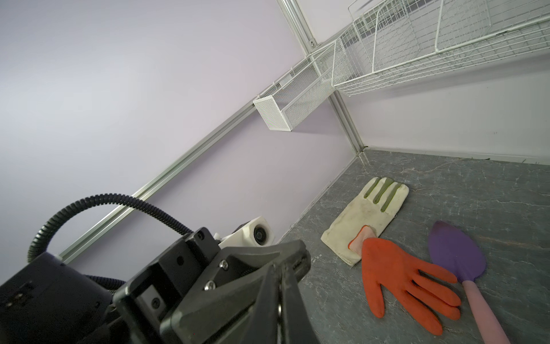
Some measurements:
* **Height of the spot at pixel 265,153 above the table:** 237 millimeters
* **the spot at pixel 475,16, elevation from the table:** 287 millimeters
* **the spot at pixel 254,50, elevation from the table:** 496 millimeters
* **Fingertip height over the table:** 348 millimeters
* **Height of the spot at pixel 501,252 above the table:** 0 millimeters
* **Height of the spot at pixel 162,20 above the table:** 671 millimeters
